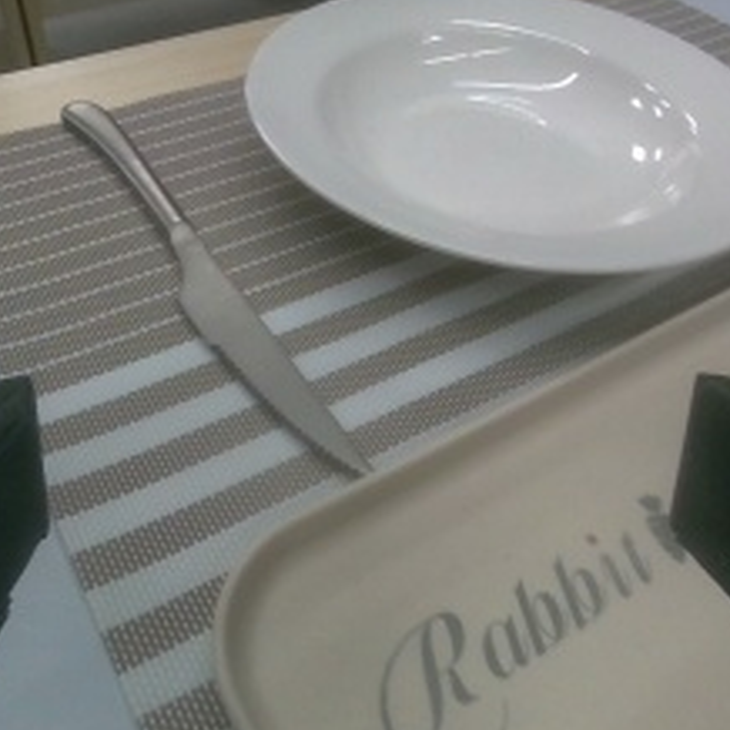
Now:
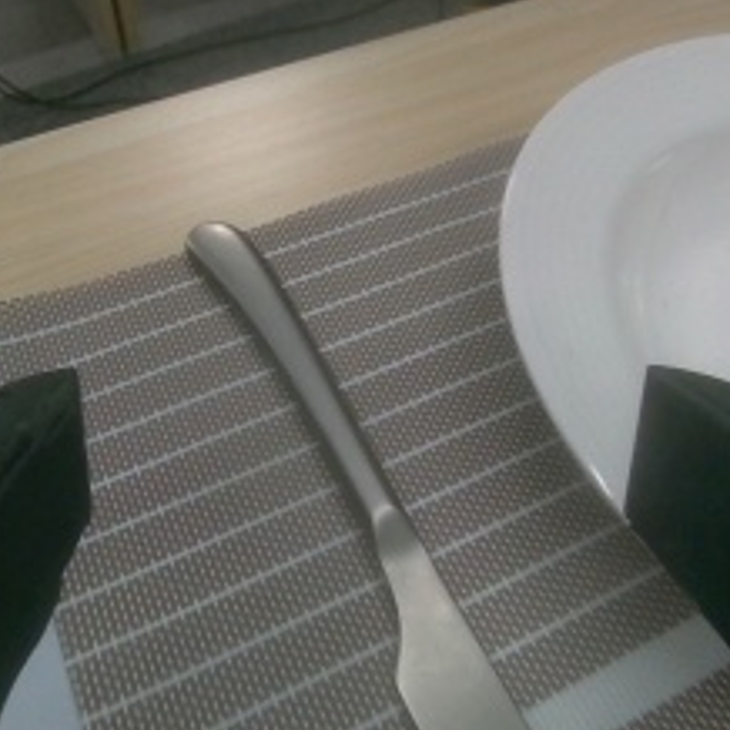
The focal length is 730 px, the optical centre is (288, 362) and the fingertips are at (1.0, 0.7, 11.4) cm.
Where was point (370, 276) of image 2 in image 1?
[185, 130]
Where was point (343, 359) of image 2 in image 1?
[163, 170]
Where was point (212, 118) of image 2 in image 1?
[86, 74]
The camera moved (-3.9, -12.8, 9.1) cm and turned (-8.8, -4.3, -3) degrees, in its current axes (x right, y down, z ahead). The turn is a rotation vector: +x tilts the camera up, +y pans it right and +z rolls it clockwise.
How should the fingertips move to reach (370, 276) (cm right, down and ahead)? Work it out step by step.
Match in image 1: (185, 130)
Lens distortion: small
Corrected for the turn = (185, 130) rotated by (8.8, 4.3, 3) degrees = (252, -3)
Disparity in y = -3 - 276 = -279 px
Pixels from centre = -3 - 362 = -365 px
Depth = (focal length * move down - pixels from centre * move ahead) / disparity = (730 * (-12.8) - (-365) * 9.1) / (-279) = (-9344 - (-3321.5)) / (-279) = -6022.5 / (-279) = 21.6 cm
Right of the camera = (x - centre x) * depth / focal length = (370 - 288) * 21.6 / 730 = 2.4 cm
Down from the camera = (y - centre y) * depth / focal length = (276 - 362) * 21.6 / 730 = -2.5 cm
Offset = (right, down, depth) - fingertips = (2.4, -2.5, 21.6) - (1.0, 0.7, 11.4) = (1.4, -3.2, 10.2) cm
If I closed now, would that point be between the fingertips? no
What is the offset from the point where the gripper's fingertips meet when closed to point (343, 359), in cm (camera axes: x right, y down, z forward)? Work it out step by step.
Match in image 1: (163, 170)
Lens distortion: small
Corrected for the turn = (163, 170) rotated by (8.8, 4.3, 3) degrees = (227, 41)
Disparity in y = 41 - 359 = -318 px
Pixels from centre = 41 - 362 = -321 px
Depth = (focal length * move down - pixels from centre * move ahead) / disparity = (730 * (-12.8) - (-321) * 9.1) / (-318) = (-9344 - (-2921.1)) / (-318) = -6422.9 / (-318) = 20.2 cm
Right of the camera = (x - centre x) * depth / focal length = (343 - 288) * 20.2 / 730 = 1.5 cm
Down from the camera = (y - centre y) * depth / focal length = (359 - 362) * 20.2 / 730 = -0.1 cm
Offset = (right, down, depth) - fingertips = (1.5, -0.1, 20.2) - (1.0, 0.7, 11.4) = (0.5, -0.8, 8.8) cm
If I closed now, would that point be between the fingertips? no
